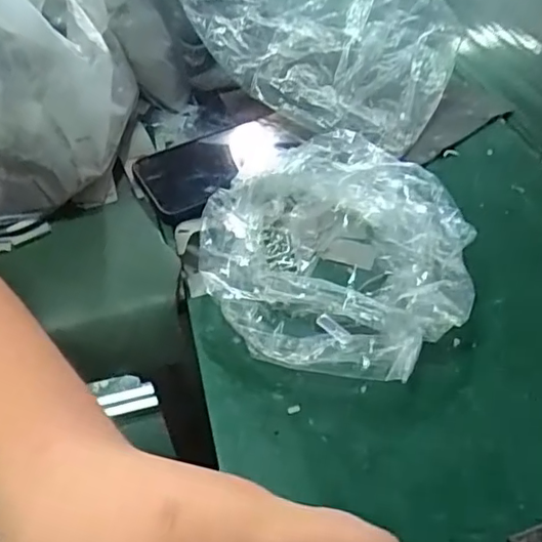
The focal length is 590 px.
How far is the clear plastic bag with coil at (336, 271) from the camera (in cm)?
36.7
